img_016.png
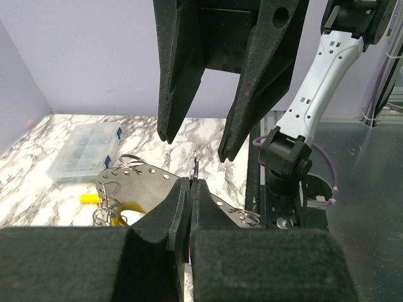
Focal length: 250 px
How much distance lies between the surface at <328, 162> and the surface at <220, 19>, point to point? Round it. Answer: 0.52 meters
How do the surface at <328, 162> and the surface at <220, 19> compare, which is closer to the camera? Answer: the surface at <220, 19>
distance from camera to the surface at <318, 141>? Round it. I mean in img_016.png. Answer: 0.64 meters
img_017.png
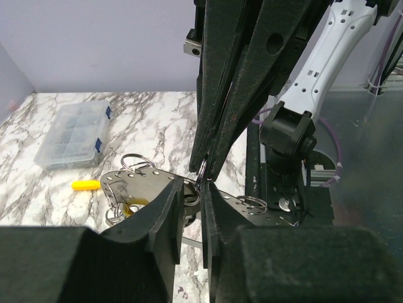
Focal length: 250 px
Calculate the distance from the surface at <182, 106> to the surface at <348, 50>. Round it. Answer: 0.41 meters
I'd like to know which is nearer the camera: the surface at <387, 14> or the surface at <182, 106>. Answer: the surface at <387, 14>
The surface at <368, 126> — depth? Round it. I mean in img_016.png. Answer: 0.67 meters
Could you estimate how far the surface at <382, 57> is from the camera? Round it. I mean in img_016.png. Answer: 0.59 meters
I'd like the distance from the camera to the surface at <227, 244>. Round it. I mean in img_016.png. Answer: 0.03 meters
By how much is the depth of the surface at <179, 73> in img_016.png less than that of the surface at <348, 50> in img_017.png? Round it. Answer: 0.23 meters
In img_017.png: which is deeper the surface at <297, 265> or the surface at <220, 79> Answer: the surface at <220, 79>
